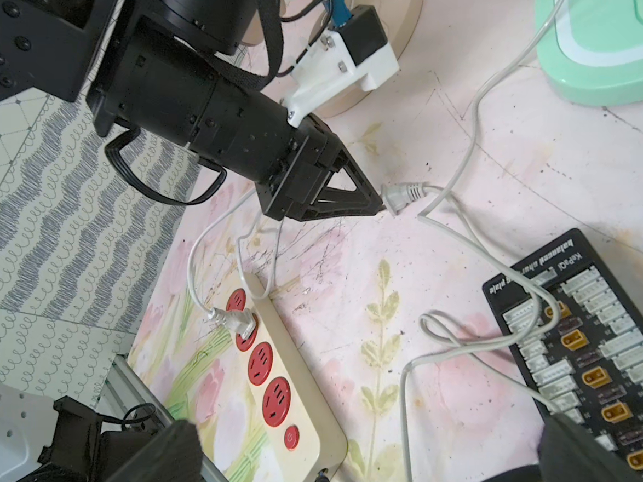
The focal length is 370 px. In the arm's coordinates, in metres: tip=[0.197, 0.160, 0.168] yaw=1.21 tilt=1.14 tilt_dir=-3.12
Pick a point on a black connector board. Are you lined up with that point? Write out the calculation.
Black connector board: at (602, 368)
Where the gripper would land if lowered vertically: (555, 450)
Offset right in the picture ≈ 0.037 m
Offset up in the picture ≈ 0.032 m
Picture right, in the arm's axes = (cos(yaw), sin(yaw)) = (cos(1.21), sin(1.21)) = (0.353, 0.936)
Picture up, in the arm's axes = (-sin(yaw), cos(yaw)) = (-0.936, 0.353)
Move = offset right × picture right + offset up × picture up = 0.037 × (0.353, 0.936) + 0.032 × (-0.936, 0.353) = (-0.017, 0.046) m
New position = tip + move = (0.197, 0.160) + (-0.017, 0.046) = (0.180, 0.206) m
Distance to move = √((-0.017)² + 0.046²) = 0.049 m
Lined up (within 0.02 m)? 0.049 ≥ 0.02, so no
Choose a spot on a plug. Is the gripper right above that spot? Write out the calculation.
Plug: at (401, 195)
Where the gripper would land if lowered vertically: (555, 450)
Offset right in the picture ≈ -0.088 m
Offset up in the picture ≈ 0.196 m
Picture right, in the arm's axes = (cos(yaw), sin(yaw)) = (cos(1.21), sin(1.21)) = (0.353, 0.936)
Picture up, in the arm's axes = (-sin(yaw), cos(yaw)) = (-0.936, 0.353)
Move = offset right × picture right + offset up × picture up = -0.088 × (0.353, 0.936) + 0.196 × (-0.936, 0.353) = (-0.215, -0.013) m
New position = tip + move = (0.197, 0.160) + (-0.215, -0.013) = (-0.018, 0.147) m
Distance to move = √((-0.215)² + (-0.013)²) = 0.215 m
Lined up (within 0.02 m)? 0.215 ≥ 0.02, so no
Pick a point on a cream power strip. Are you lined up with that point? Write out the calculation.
Cream power strip: at (310, 443)
Where the gripper would land if lowered vertically: (555, 450)
Offset right in the picture ≈ -0.169 m
Offset up in the picture ≈ 0.006 m
Picture right, in the arm's axes = (cos(yaw), sin(yaw)) = (cos(1.21), sin(1.21)) = (0.353, 0.936)
Picture up, in the arm's axes = (-sin(yaw), cos(yaw)) = (-0.936, 0.353)
Move = offset right × picture right + offset up × picture up = -0.169 × (0.353, 0.936) + 0.006 × (-0.936, 0.353) = (-0.065, -0.156) m
New position = tip + move = (0.197, 0.160) + (-0.065, -0.156) = (0.132, 0.004) m
Distance to move = √((-0.065)² + (-0.156)²) = 0.169 m
Lined up (within 0.02 m)? 0.169 ≥ 0.02, so no
